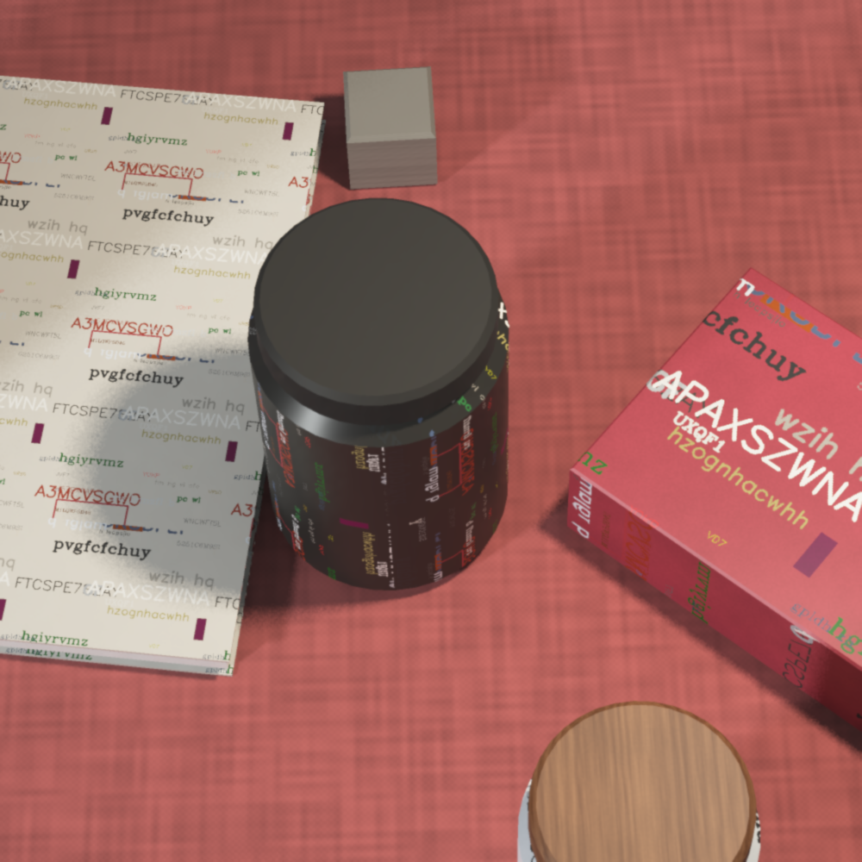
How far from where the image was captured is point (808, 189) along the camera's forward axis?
0.909m

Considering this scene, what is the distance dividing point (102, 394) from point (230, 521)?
6.3 cm

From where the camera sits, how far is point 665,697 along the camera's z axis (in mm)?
819

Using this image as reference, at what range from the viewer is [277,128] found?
913 millimetres

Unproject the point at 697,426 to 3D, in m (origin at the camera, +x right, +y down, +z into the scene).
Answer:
(0.081, -0.001, 0.821)

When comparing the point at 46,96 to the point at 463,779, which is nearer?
the point at 463,779

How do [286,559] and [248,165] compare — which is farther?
[248,165]

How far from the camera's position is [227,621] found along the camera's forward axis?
2.698ft

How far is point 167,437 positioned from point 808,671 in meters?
0.214

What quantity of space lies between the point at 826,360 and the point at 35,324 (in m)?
0.254

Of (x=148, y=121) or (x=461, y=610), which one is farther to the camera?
(x=148, y=121)

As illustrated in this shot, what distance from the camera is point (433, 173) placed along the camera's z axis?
90.6 centimetres

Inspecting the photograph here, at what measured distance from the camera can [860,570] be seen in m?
0.796

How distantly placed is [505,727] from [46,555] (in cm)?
15.1

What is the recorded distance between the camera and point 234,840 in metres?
0.799

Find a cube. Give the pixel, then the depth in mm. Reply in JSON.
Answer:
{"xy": [390, 128], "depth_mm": 889}

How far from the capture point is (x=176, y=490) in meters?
0.845

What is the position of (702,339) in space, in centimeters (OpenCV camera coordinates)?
(8.4, -2.8, 83.6)
